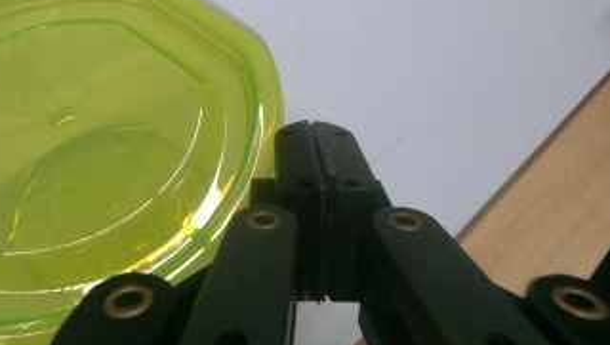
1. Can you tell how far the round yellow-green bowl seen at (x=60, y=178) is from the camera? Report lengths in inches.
6.2 in.
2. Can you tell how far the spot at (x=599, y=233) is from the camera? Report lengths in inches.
7.8 in.
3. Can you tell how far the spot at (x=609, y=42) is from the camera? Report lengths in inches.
9.8 in.
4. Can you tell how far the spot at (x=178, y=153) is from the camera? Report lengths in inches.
6.7 in.
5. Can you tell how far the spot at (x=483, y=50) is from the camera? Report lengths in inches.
8.9 in.
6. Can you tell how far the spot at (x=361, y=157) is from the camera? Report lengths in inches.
4.1 in.
